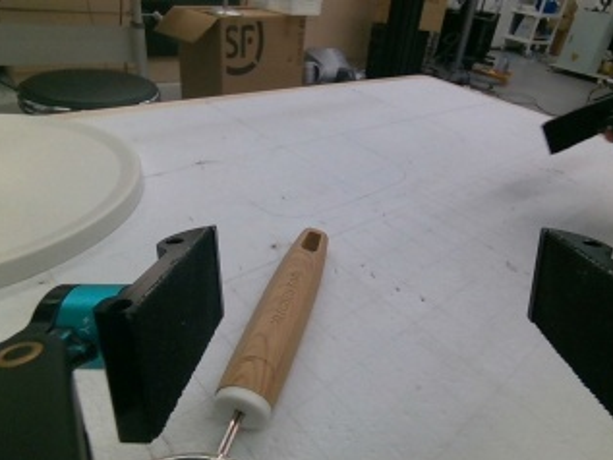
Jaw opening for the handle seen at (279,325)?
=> 2.2 centimetres
